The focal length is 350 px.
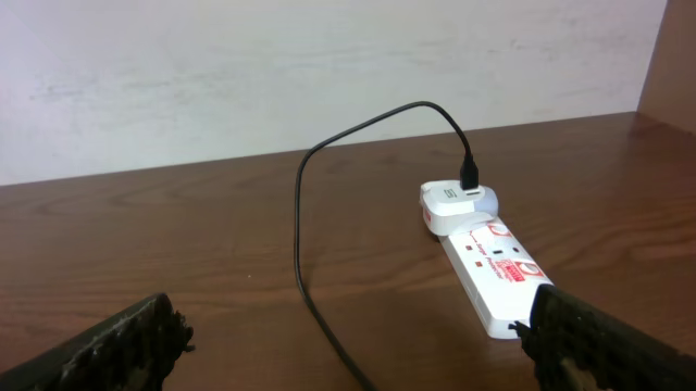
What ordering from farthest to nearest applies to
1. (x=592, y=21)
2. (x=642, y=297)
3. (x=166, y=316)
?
(x=592, y=21)
(x=642, y=297)
(x=166, y=316)

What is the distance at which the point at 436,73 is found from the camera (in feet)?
1.87

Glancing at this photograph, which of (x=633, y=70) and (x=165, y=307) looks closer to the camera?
(x=165, y=307)

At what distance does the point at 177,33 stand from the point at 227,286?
1.268 ft

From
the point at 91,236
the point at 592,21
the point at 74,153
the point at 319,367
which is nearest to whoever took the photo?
the point at 319,367

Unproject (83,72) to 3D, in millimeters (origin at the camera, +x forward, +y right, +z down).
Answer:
(525, -393, -183)

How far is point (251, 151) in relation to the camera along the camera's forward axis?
61.3cm

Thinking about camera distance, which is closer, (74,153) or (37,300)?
(37,300)

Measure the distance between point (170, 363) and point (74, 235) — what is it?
0.48 m

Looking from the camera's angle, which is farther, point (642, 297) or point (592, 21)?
point (592, 21)

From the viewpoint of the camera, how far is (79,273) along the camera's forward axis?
1.278 ft

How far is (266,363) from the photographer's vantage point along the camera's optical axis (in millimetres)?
270

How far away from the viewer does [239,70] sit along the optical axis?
544 millimetres

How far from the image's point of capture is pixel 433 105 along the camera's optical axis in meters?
0.58

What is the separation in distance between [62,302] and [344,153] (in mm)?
407

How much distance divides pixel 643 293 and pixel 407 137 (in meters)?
0.40

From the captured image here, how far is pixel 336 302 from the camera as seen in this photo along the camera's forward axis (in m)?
0.32

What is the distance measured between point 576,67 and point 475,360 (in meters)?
0.55

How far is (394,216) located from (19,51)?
583 mm

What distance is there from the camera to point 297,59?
542mm

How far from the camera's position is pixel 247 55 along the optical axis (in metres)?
0.54

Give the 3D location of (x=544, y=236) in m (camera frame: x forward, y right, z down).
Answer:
(0.365, 0.207, 0.044)

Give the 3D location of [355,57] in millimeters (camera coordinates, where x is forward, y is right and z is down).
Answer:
(548, 16, -213)
